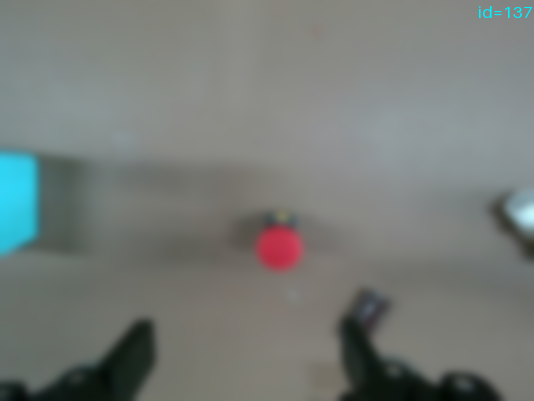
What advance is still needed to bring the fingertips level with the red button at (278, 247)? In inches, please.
4.4 inches
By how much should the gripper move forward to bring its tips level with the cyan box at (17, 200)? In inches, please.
6.4 inches
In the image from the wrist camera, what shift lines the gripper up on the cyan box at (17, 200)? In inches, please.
left by 9.6 inches, up by 2.0 inches
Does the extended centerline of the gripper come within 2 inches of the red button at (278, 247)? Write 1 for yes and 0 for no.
1
